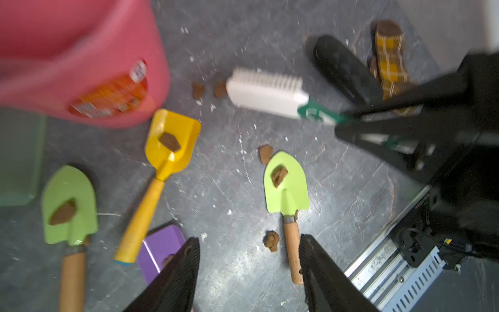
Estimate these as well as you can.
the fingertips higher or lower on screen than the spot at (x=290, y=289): Higher.
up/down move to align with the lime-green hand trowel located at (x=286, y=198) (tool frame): Down: 11 centimeters.
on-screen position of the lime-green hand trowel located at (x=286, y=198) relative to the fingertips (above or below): Above.
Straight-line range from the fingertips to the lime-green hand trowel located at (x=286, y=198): 21 centimeters.
